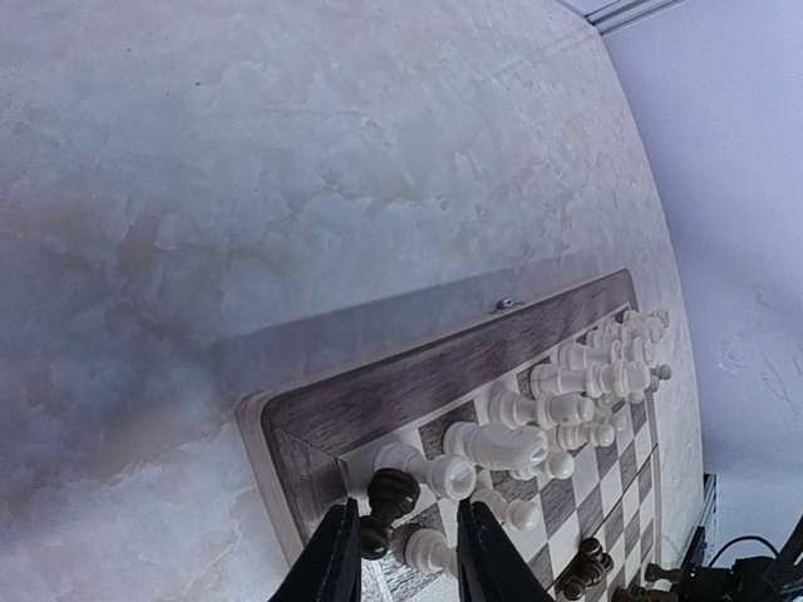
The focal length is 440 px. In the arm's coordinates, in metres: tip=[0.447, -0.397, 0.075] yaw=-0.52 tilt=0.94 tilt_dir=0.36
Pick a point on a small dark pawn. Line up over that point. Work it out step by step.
Small dark pawn: at (394, 492)
Spot straight below the gripper: (324, 494)
Error right in the picture ≈ 0.015 m
Error up in the picture ≈ 0.002 m
Picture right, in the arm's axes = (cos(yaw), sin(yaw)) = (cos(-0.52), sin(-0.52)) = (0.868, -0.497)
Picture up, in the arm's axes = (-sin(yaw), cos(yaw)) = (0.497, 0.868)
Move = error right × picture right + error up × picture up = 0.015 × (0.868, -0.497) + 0.002 × (0.497, 0.868) = (0.014, -0.006) m
Target = tip + move = (0.447, -0.397) + (0.014, -0.006) = (0.461, -0.403) m
Distance to move = √(0.014² + (-0.006)²) = 0.015 m
Lined up before moving (within 0.02 m)? 0.015 < 0.02, so yes
